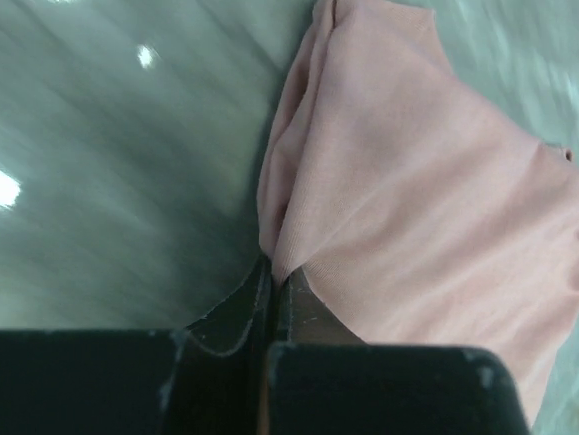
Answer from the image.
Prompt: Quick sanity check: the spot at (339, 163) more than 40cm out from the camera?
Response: No

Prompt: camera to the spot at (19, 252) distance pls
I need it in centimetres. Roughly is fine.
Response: Roughly 13cm from the viewpoint.

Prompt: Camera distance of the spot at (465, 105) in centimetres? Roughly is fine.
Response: Roughly 17cm.

